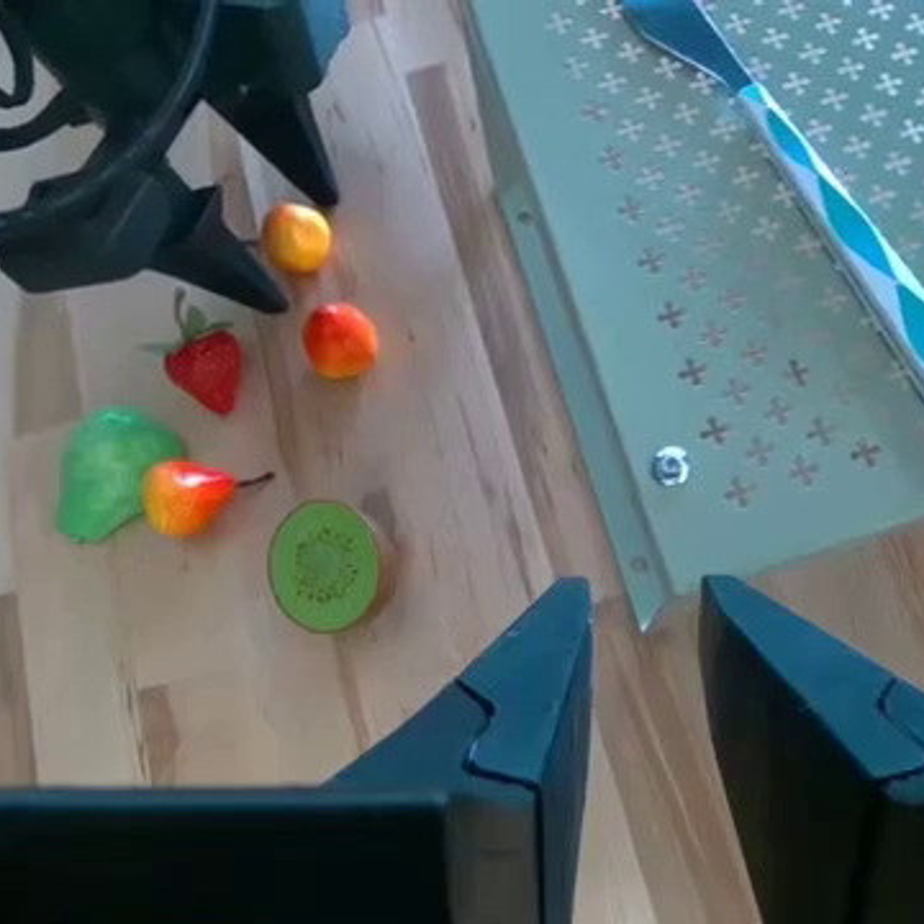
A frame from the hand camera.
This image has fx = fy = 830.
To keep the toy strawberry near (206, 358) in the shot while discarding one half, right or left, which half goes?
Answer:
Right.
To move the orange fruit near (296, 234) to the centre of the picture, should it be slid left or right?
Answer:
Right.
